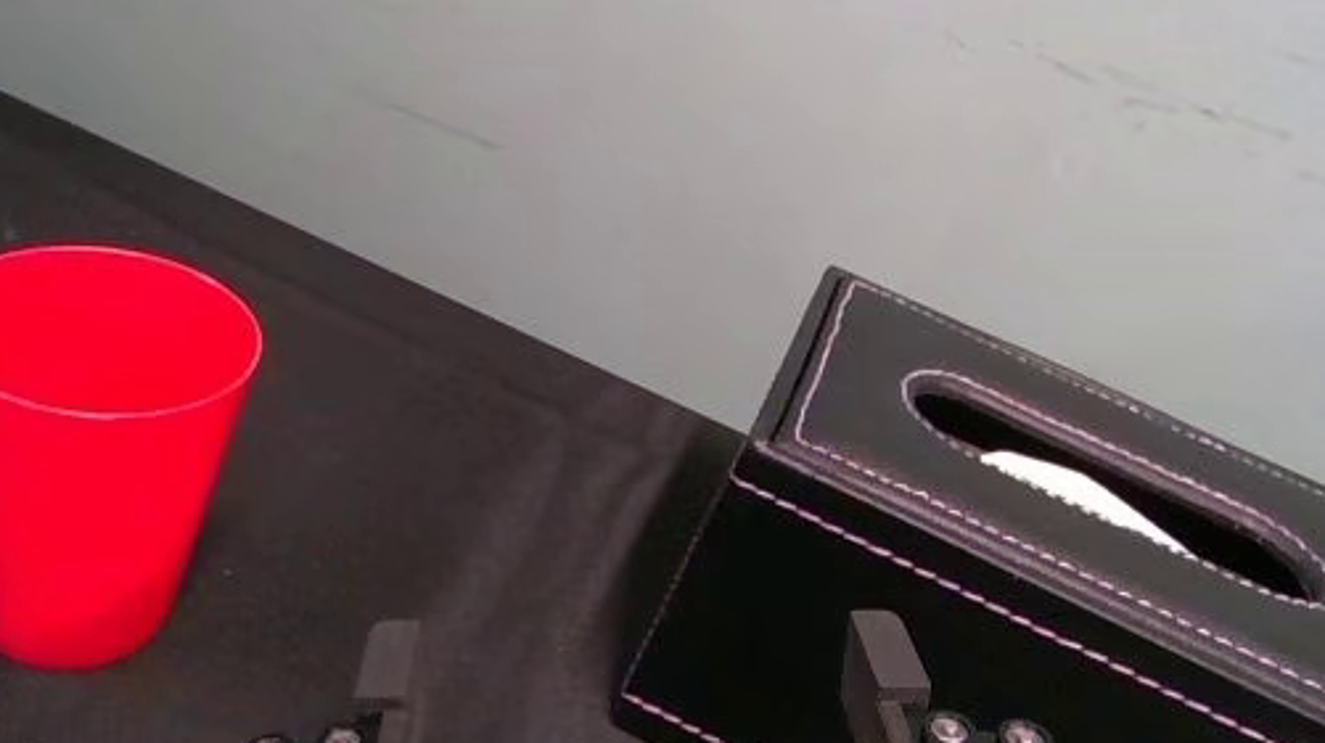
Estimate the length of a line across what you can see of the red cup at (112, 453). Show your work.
Real span ≈ 9.4 cm
Edges: (80, 247), (143, 647)
Span in the image = sqrt((143 - 80)^2 + (647 - 247)^2) = 405 px
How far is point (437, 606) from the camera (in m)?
0.289
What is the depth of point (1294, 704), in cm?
20.6
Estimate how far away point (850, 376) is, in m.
0.267
